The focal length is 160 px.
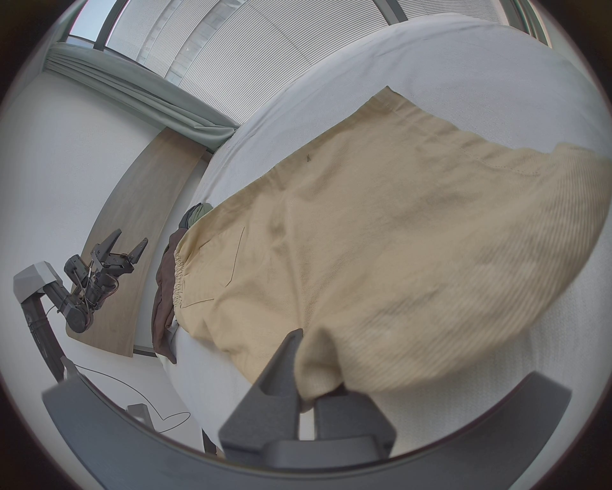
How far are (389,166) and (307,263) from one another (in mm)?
106

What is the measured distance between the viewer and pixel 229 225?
10.30 inches

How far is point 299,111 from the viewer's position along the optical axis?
1.099 ft

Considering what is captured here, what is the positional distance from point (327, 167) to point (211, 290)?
0.652 ft

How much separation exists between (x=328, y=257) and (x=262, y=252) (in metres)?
0.079

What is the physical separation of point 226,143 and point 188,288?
114.3cm

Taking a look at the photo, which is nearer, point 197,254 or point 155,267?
point 197,254

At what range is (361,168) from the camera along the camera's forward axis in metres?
0.139

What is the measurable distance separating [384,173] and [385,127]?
0.070 meters

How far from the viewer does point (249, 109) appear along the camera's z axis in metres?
0.951

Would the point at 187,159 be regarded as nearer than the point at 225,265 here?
No

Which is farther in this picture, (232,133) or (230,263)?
(232,133)

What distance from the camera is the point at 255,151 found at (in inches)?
15.73

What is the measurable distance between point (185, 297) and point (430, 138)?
0.371m

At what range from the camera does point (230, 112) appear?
3.118ft

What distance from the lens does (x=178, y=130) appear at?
84.9 centimetres

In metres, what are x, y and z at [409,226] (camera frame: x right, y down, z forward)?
(0.065, -0.012, 0.092)

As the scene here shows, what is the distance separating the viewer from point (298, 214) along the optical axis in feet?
0.501

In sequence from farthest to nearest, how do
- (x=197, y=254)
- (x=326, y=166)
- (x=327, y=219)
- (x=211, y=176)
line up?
(x=211, y=176) > (x=197, y=254) > (x=326, y=166) > (x=327, y=219)

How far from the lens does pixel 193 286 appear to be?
8.73 inches

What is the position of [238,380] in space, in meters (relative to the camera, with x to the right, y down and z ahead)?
(-0.078, 0.157, 0.152)

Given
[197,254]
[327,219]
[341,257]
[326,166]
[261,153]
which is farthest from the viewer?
[261,153]

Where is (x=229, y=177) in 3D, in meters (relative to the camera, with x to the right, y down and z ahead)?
(-0.236, -0.211, 0.466)
